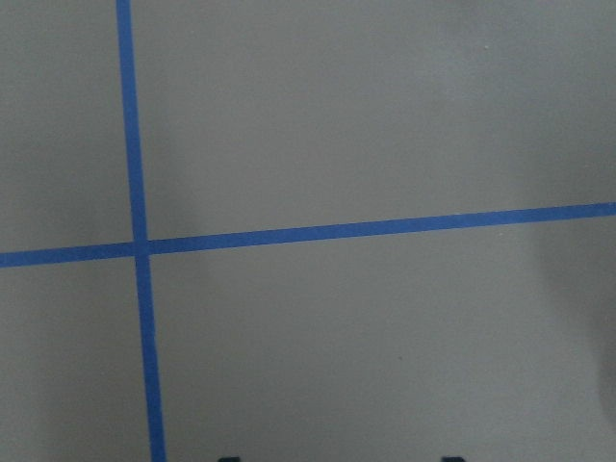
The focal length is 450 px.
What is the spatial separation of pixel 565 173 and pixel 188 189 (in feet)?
0.928

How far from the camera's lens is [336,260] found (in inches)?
12.74

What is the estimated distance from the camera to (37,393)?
0.998 feet

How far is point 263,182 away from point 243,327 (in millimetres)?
105

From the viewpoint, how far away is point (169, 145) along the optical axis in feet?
1.052

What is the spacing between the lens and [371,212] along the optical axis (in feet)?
1.075

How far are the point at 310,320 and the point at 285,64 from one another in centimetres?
18.9

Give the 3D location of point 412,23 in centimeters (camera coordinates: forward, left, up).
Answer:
(33.9, -7.9, 15.9)

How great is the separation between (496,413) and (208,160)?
0.278m

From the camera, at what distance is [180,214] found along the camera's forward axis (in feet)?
1.044

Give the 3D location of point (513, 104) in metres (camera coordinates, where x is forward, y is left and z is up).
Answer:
(0.340, -0.157, 0.098)

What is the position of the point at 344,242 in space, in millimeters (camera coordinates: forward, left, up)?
(325, -26, -7)

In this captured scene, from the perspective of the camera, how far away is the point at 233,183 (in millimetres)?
322

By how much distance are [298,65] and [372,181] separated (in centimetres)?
10.2

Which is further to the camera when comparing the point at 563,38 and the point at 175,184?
the point at 563,38

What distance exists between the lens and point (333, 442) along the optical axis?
315mm

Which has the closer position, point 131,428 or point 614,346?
point 131,428

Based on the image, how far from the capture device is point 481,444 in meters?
0.321

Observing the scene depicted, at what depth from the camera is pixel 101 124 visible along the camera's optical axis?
0.318 m

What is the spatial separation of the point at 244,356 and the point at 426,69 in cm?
25.1

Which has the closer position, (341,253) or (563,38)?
(341,253)
